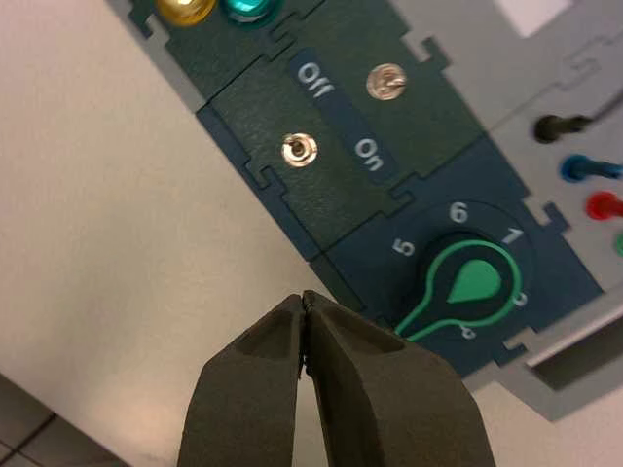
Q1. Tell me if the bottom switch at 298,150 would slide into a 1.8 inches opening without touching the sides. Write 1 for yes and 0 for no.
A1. 1

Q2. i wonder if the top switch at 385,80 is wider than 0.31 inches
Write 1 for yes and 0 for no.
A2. 1

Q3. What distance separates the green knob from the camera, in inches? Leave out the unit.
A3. 7

